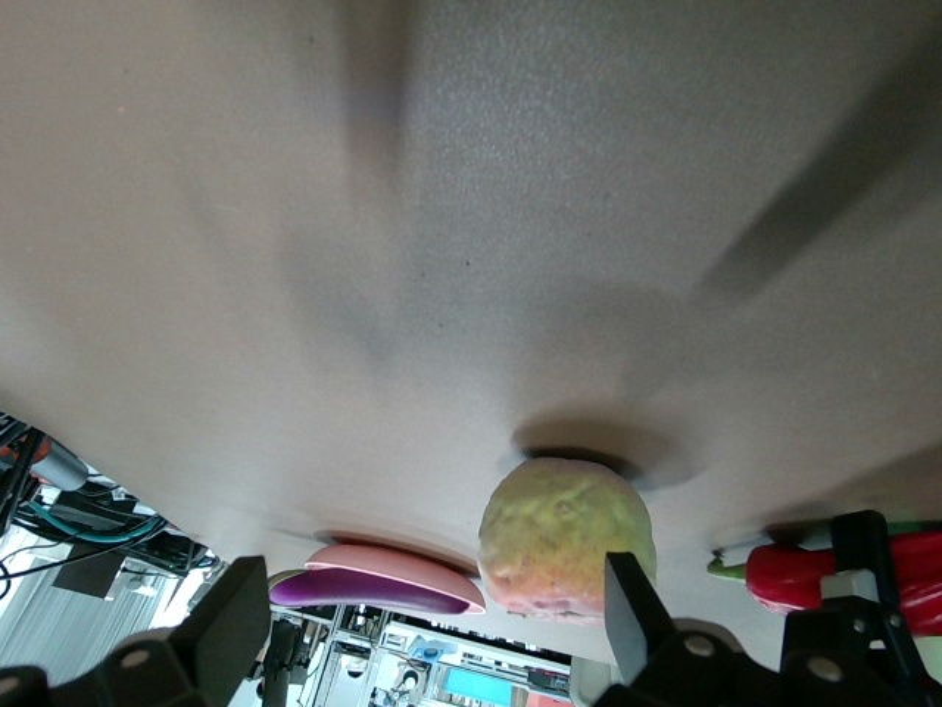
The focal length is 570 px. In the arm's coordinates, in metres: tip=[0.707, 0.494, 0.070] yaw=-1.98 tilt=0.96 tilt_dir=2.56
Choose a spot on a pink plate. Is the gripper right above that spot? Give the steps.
Pink plate: at (399, 566)
Where the gripper would land: (490, 358)
Gap right in the picture ~ -0.073 m
Gap up in the picture ~ -0.398 m
Picture right, in the arm's axes = (cos(yaw), sin(yaw)) = (cos(-1.98), sin(-1.98)) = (-0.398, -0.917)
Picture up, in the arm's axes = (-sin(yaw), cos(yaw)) = (0.917, -0.398)
Move = gap right * picture right + gap up * picture up = -0.073 * (-0.398, -0.917) + (-0.398) * (0.917, -0.398) = (-0.336, 0.225) m
Target = tip + move = (0.707, 0.494) + (-0.336, 0.225) = (0.371, 0.719) m
Distance to move = sqrt((-0.336)**2 + 0.225**2) = 0.404 m
Lined up (within 0.02 m)? 0.404 >= 0.02, so no
